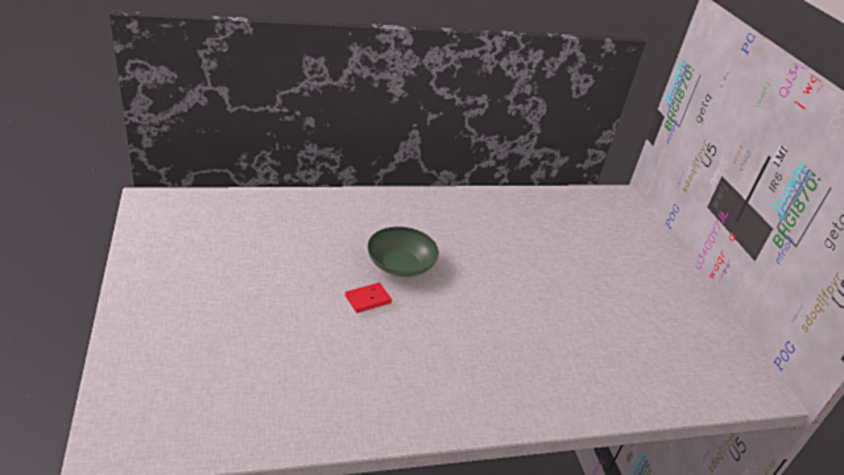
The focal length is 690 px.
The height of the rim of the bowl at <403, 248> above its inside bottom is 3.3cm.
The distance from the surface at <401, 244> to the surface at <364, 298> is 17.1cm.
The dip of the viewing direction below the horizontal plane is 37°.
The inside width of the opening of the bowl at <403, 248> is 12.7cm.
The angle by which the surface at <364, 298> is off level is 3°.
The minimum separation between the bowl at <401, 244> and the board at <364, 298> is 2.1cm.
